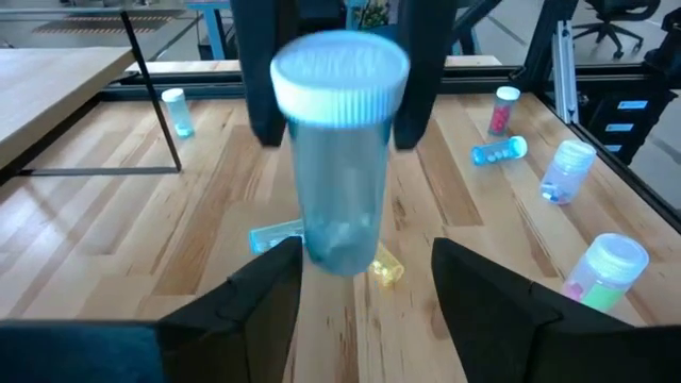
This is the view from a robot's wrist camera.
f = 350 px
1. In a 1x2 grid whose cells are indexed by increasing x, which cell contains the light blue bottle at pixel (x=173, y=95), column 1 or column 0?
column 0
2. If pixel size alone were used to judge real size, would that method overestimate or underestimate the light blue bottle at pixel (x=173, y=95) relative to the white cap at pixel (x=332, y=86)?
underestimate
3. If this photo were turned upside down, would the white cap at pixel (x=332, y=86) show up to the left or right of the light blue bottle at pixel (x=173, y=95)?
left
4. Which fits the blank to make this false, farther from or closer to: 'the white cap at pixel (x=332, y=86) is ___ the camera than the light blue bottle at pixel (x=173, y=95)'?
farther from
